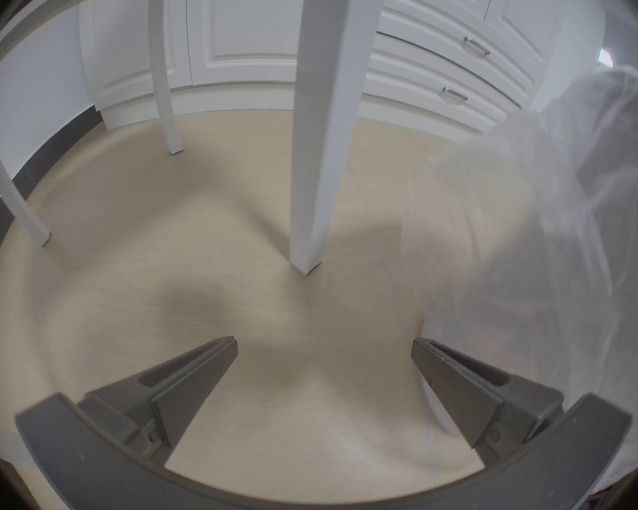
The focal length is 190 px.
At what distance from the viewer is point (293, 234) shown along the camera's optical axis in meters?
0.165

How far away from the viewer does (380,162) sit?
36.7 cm

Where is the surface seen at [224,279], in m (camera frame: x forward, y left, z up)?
(0.188, 0.097, -0.026)

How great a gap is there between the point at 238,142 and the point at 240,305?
340 mm

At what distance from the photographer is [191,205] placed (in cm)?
23.7

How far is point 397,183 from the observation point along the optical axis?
332 millimetres

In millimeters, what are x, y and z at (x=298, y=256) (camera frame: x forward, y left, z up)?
(185, 19, -1)

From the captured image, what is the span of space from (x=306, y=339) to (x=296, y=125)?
16.5 centimetres

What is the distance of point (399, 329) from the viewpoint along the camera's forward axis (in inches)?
7.18

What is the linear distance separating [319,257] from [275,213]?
3.85 inches

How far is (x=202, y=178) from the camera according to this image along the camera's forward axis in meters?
0.272

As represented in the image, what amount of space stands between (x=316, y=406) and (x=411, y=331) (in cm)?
11.7

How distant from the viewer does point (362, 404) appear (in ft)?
0.462

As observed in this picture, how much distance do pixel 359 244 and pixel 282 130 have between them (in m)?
0.353

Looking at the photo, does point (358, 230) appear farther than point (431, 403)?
Yes

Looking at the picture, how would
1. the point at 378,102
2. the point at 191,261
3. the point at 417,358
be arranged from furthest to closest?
1. the point at 378,102
2. the point at 191,261
3. the point at 417,358

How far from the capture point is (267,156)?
1.067 ft

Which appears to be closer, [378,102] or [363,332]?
[363,332]

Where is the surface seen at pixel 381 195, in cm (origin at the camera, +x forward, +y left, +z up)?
(30.2, -10.4, 9.8)

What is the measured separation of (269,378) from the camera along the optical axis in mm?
145

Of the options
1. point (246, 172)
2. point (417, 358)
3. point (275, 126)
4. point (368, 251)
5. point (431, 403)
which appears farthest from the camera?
point (275, 126)

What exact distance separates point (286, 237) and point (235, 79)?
51.5 cm
